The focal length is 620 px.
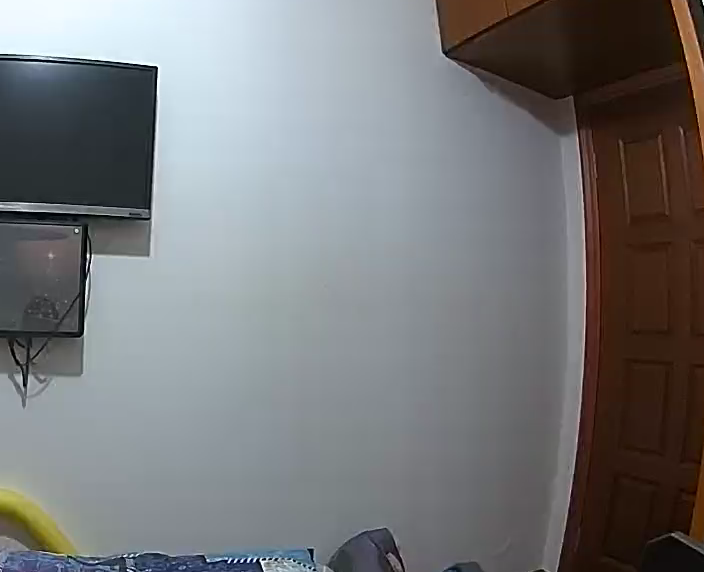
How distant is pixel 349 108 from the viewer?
1.935m

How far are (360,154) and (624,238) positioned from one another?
1.087 meters

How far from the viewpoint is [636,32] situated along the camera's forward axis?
1.790m

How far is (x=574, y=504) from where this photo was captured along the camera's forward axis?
227.1 centimetres

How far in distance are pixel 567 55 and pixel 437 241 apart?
87.4 cm

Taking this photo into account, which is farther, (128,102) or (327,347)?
(327,347)

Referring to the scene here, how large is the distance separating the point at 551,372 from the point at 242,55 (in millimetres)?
1605

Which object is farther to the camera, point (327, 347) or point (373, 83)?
point (373, 83)

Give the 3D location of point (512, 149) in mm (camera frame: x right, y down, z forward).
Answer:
(642, -535, 2316)

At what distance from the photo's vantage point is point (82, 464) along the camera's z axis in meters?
1.430

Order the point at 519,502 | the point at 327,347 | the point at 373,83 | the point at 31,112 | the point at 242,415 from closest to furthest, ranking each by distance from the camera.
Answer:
the point at 31,112, the point at 242,415, the point at 327,347, the point at 373,83, the point at 519,502

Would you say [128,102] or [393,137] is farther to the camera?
[393,137]

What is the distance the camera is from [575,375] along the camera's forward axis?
235.8 cm

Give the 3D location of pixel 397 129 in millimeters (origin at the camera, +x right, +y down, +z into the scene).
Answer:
(170, -521, 2026)

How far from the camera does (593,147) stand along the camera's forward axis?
7.753 feet

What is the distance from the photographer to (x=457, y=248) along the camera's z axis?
2.115 metres

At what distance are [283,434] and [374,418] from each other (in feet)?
1.035

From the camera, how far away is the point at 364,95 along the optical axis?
1.970m

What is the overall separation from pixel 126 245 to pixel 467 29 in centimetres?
140.2

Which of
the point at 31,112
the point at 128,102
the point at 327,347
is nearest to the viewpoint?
the point at 31,112

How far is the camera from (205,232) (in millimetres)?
1654

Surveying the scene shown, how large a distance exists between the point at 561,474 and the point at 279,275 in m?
1.442

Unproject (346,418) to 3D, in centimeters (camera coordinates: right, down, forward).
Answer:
(-1.2, 39.7, 184.3)
